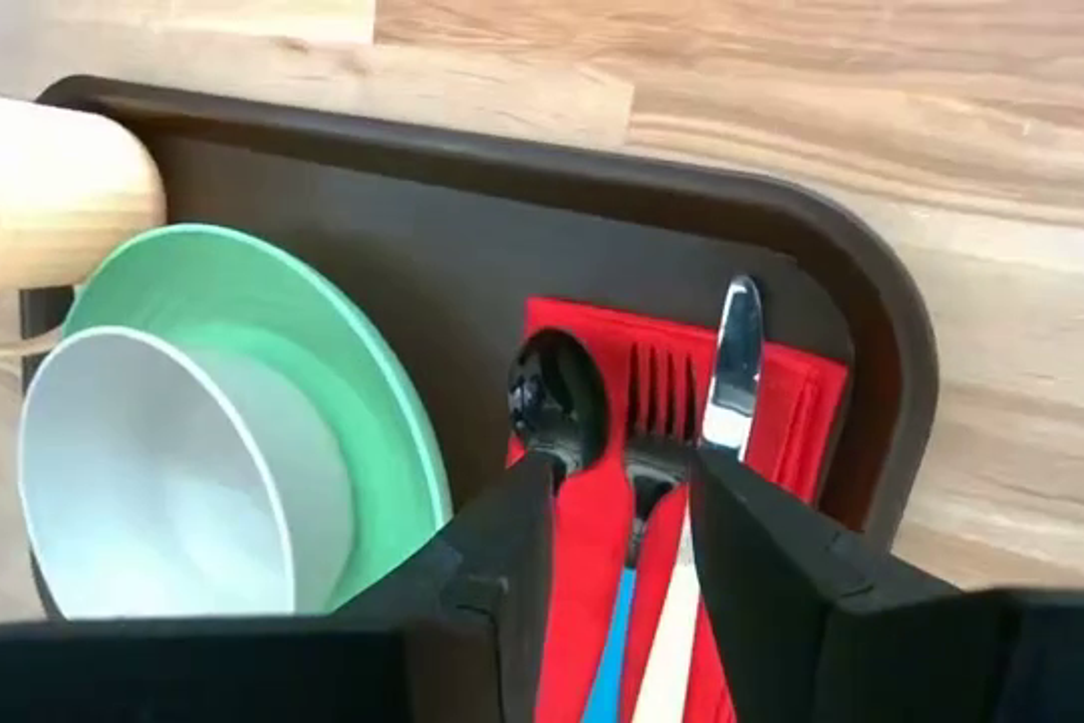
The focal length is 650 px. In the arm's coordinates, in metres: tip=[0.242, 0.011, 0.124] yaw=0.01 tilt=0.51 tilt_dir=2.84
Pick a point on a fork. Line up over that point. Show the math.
Fork: pixel (653, 392)
Going straight down, the gripper lands at: (762, 350)
Offset right in the picture ≈ -0.037 m
Offset up in the picture ≈ -0.019 m
Picture right, in the arm's axes = (cos(yaw), sin(yaw)) = (cos(0.01), sin(0.01)) = (1.000, 0.010)
Picture up, in the arm's axes = (-sin(yaw), cos(yaw)) = (-0.010, 1.000)
Move = offset right × picture right + offset up × picture up = -0.037 × (1.000, 0.010) + (-0.019) × (-0.010, 1.000) = (-0.037, -0.019) m
Target = tip + move = (0.242, 0.011) + (-0.037, -0.019) = (0.205, -0.008) m
Distance to move = √((-0.037)² + (-0.019)²) = 0.042 m
Lined up already (within 0.02 m)? 0.042 ≥ 0.02, so no
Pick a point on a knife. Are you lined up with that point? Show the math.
Knife: pixel (731, 362)
Going straight down, the gripper lands at: (762, 350)
Offset right in the picture ≈ -0.010 m
Offset up in the picture ≈ -0.005 m
Picture right, in the arm's axes = (cos(yaw), sin(yaw)) = (cos(0.01), sin(0.01)) = (1.000, 0.010)
Picture up, in the arm's axes = (-sin(yaw), cos(yaw)) = (-0.010, 1.000)
Move = offset right × picture right + offset up × picture up = -0.010 × (1.000, 0.010) + (-0.005) × (-0.010, 1.000) = (-0.010, -0.005) m
Target = tip + move = (0.242, 0.011) + (-0.010, -0.005) = (0.232, 0.006) m
Distance to move = √((-0.010)² + (-0.005)²) = 0.011 m
Lined up (within 0.02 m)? 0.011 < 0.02, so yes
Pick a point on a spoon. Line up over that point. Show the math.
Spoon: pixel (555, 392)
Going straight down, the gripper lands at: (762, 350)
Offset right in the picture ≈ -0.067 m
Offset up in the picture ≈ -0.018 m
Picture right, in the arm's axes = (cos(yaw), sin(yaw)) = (cos(0.01), sin(0.01)) = (1.000, 0.010)
Picture up, in the arm's axes = (-sin(yaw), cos(yaw)) = (-0.010, 1.000)
Move = offset right × picture right + offset up × picture up = -0.067 × (1.000, 0.010) + (-0.018) × (-0.010, 1.000) = (-0.067, -0.019) m
Target = tip + move = (0.242, 0.011) + (-0.067, -0.019) = (0.175, -0.008) m
Distance to move = √((-0.067)² + (-0.019)²) = 0.070 m
Lined up already (within 0.02 m)? 0.070 ≥ 0.02, so no
